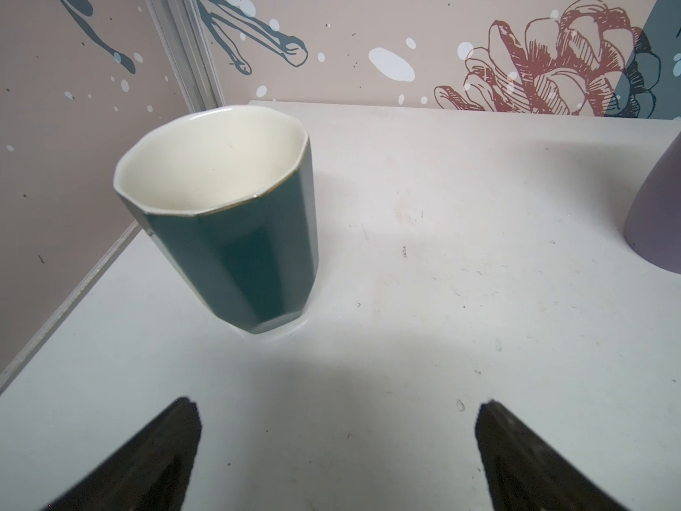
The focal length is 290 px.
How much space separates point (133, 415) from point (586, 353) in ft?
0.89

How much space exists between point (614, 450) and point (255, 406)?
18.9cm

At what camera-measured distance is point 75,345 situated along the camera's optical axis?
0.638ft

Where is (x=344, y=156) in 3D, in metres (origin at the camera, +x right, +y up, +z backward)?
(0.005, 0.106, -0.327)

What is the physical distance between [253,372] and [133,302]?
11.3 centimetres

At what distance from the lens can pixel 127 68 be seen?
1.040 feet

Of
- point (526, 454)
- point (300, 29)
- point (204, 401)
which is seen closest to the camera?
point (526, 454)

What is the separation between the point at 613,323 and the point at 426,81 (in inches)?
13.17

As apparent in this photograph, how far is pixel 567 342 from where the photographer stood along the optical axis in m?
0.18

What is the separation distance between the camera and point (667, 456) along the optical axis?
0.14 m

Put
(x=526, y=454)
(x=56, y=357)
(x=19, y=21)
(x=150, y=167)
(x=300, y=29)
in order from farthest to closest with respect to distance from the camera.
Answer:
(x=300, y=29) → (x=19, y=21) → (x=56, y=357) → (x=150, y=167) → (x=526, y=454)

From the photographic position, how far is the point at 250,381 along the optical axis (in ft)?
0.57

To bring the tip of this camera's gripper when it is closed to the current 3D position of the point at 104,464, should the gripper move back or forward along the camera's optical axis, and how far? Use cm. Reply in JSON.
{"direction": "back", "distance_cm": 2.8}

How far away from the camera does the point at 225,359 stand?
18.4 cm

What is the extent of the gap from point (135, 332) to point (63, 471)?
73 mm

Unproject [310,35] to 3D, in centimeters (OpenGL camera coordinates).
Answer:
(-3.9, 27.0, -37.0)

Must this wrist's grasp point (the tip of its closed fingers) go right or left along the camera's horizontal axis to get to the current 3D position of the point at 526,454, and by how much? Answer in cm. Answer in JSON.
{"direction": "right", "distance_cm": 4.7}

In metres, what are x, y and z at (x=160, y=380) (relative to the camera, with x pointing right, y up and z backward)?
(-0.110, -0.072, -0.177)

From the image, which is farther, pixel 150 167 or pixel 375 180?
pixel 375 180

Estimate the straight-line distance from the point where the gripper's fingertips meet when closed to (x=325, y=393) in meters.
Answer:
0.08

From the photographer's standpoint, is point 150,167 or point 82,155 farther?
point 82,155

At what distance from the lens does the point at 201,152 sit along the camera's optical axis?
0.16 metres

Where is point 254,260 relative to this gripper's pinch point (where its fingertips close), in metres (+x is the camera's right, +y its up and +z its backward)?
(-0.039, 0.047, -0.033)

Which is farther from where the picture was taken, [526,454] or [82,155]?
[82,155]

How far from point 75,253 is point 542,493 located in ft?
1.23

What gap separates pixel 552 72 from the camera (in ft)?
1.17

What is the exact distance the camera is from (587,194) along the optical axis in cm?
26.9
